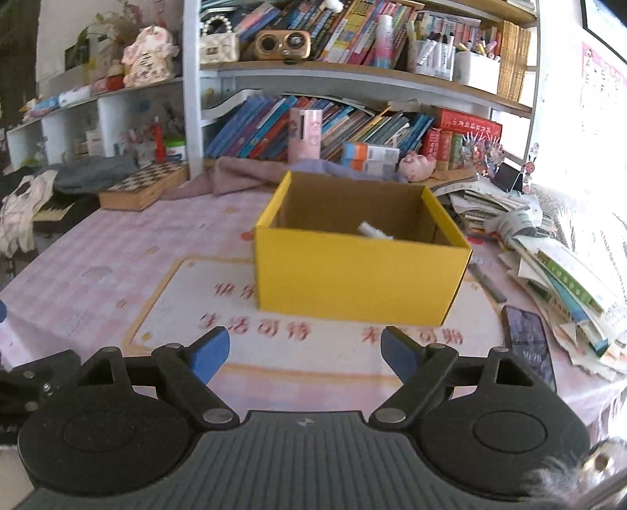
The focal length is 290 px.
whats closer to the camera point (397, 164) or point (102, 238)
Point (102, 238)
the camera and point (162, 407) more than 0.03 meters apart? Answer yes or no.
Yes
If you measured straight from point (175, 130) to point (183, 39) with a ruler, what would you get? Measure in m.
~0.379 meters
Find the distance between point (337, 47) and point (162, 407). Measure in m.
~0.838 meters
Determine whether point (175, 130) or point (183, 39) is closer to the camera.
Point (183, 39)
